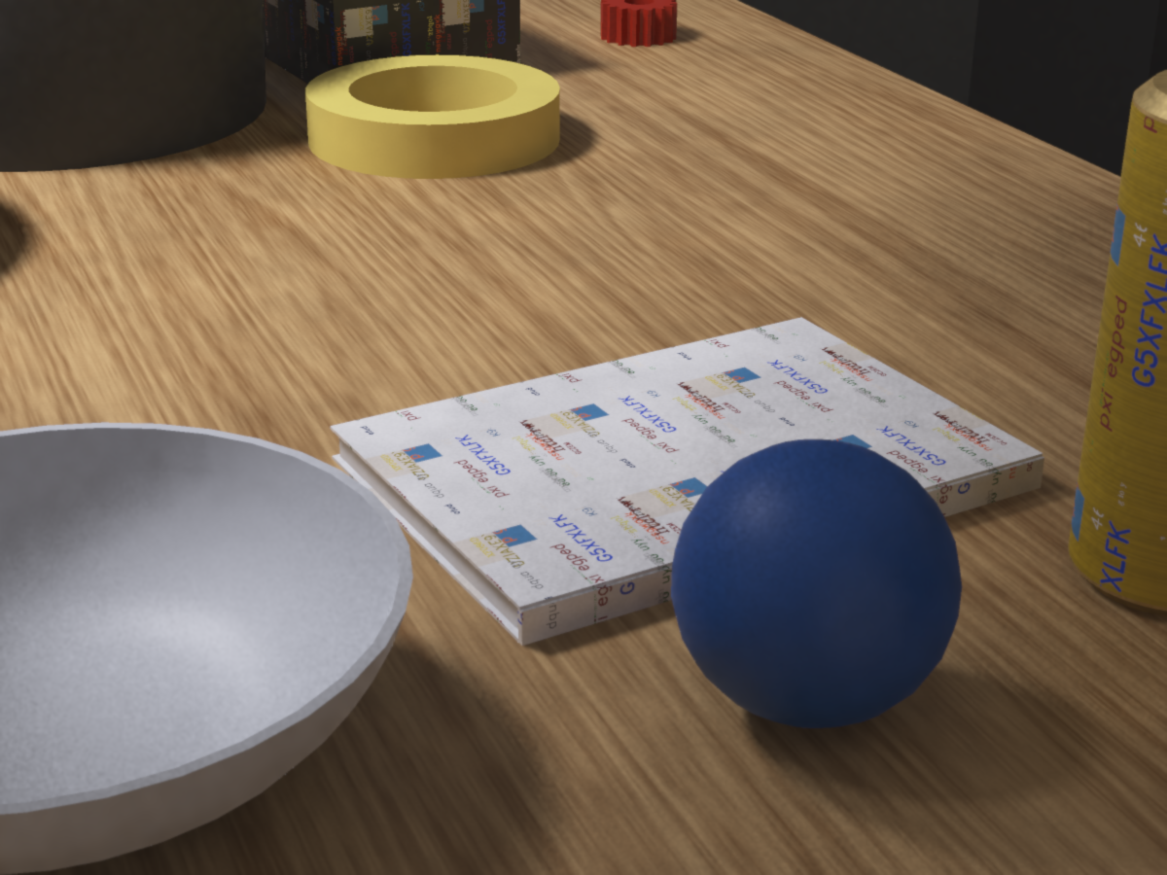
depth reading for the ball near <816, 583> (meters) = 0.398
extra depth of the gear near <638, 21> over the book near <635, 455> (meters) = 0.458
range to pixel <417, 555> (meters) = 0.507
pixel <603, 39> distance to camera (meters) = 1.013
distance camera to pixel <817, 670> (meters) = 0.402
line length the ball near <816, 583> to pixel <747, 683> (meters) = 0.030
